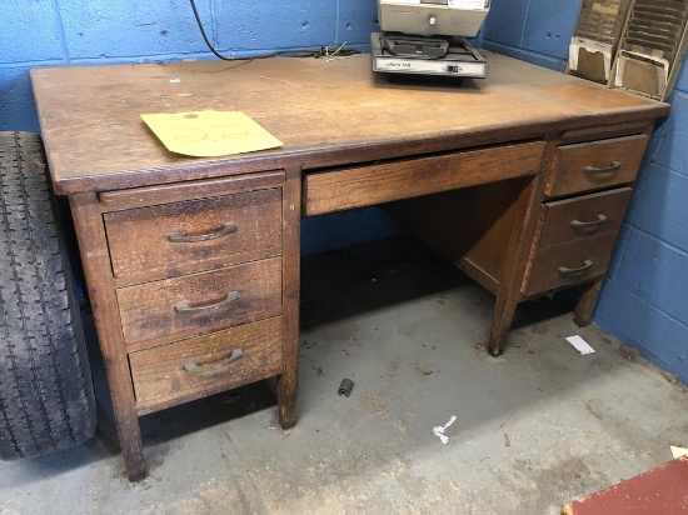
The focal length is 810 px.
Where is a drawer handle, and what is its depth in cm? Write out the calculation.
Location: (203, 236)
Opposite edges: (168, 239), (237, 228)
Apparent size = sqrt((237 - 168)^2 + (239 - 228)^2) = 70 px
Actual size ≈ 14.4 cm
Depth = focal length * actual size / apparent size = 810 * 14.4 / 70 = 166.6 cm
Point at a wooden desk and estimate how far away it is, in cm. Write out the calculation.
Location: (337, 154)
Opposite edges: (81, 239), (642, 149)
Apparent size = sqrt((642 - 81)^2 + (239 - 149)^2) = 568 px
Actual size ≈ 129.1 cm
Depth = focal length * actual size / apparent size = 810 * 129.1 / 568 = 184.1 cm
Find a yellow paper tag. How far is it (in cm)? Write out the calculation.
Location: (210, 133)
Opposite edges: (148, 125), (282, 143)
Apparent size = sqrt((282 - 148)^2 + (143 - 125)^2) = 135 px
Actual size ≈ 27.9 cm
Depth = focal length * actual size / apparent size = 810 * 27.9 / 135 = 167.4 cm
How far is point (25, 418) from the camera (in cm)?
170.8
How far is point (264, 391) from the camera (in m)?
2.204
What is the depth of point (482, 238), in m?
2.337
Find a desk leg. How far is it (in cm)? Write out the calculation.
Location: (109, 329)
Opposite edges: (81, 194), (139, 479)
Apparent size = sqrt((139 - 81)^2 + (479 - 194)^2) = 291 px
Actual size ≈ 59.1 cm
Depth = focal length * actual size / apparent size = 810 * 59.1 / 291 = 164.5 cm
